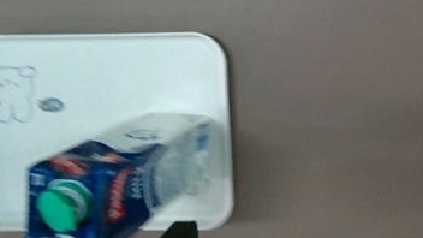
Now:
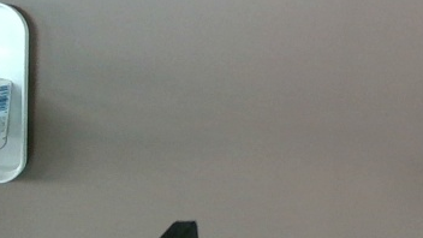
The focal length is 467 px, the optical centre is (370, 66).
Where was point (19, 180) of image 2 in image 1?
[224, 224]
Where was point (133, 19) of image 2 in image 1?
[337, 32]
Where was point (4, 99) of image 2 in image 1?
[206, 136]
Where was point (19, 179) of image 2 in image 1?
[224, 223]
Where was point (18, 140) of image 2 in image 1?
[223, 179]
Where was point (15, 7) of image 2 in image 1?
[211, 36]
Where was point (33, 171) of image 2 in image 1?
[238, 212]
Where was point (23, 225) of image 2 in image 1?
out of view
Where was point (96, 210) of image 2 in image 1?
out of view
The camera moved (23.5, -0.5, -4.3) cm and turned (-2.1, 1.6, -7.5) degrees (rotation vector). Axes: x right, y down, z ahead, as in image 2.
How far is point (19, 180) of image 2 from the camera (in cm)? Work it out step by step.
In image 1: (224, 224)
Lens distortion: too large to triangulate
Depth by eye ≈ 57.5 cm
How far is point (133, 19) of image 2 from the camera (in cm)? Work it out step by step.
In image 1: (337, 32)
Lens distortion: small
Corrected for the turn = (337, 32) rotated by (2.1, -1.6, 7.5) degrees = (330, 10)
Parallax in x = 330 − 133 = 197 px
Pixels from centre = 330 − 370 = -40 px
Depth = (focal length × move right − pixels from centre × move ahead) / parallax = (467 × 23.5 − (-40) × (-4.3)) / 197 = (10974.5 − 172) / 197 = 10802.5 / 197 = 54.8 cm
